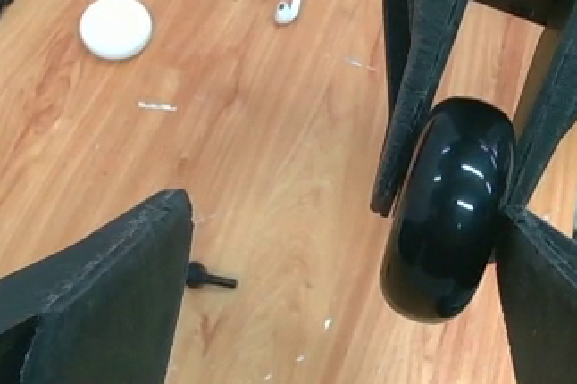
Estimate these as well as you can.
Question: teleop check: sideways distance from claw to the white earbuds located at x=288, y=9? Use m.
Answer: Left 0.045m.

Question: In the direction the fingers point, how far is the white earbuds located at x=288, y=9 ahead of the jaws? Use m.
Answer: 0.319m.

